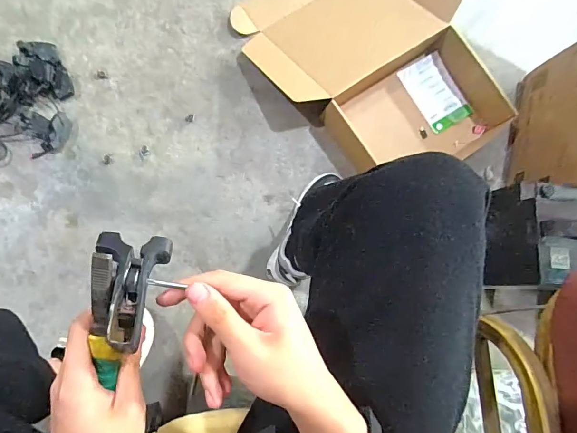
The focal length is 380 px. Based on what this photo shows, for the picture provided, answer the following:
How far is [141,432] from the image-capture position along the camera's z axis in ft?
0.841

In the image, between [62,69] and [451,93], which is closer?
[62,69]

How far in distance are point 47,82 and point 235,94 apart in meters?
0.403

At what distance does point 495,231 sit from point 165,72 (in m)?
0.765

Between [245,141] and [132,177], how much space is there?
0.262 metres

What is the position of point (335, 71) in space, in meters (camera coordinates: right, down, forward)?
(0.095, -0.319, 0.880)

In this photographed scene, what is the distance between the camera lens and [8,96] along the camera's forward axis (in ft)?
2.400

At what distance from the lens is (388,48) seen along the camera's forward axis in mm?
894

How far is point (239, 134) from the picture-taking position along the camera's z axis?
0.866 meters

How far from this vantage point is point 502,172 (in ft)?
3.430

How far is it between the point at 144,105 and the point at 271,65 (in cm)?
30.3

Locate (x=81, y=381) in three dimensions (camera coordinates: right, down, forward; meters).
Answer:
(-0.141, 0.112, 0.235)

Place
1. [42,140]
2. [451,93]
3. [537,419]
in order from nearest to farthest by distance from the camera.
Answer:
1. [537,419]
2. [42,140]
3. [451,93]

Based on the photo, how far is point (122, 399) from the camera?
25.2cm

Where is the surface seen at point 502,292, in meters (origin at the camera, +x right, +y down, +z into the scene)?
(0.508, 0.188, 0.998)

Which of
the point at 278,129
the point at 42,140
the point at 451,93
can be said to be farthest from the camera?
the point at 451,93

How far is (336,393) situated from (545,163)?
2.808ft

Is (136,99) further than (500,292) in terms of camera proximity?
No

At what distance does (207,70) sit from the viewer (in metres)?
0.878

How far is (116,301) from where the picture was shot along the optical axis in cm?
23.0

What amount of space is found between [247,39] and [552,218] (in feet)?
2.328

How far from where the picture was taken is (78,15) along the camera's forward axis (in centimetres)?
82.6

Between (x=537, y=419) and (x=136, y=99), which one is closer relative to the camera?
(x=537, y=419)
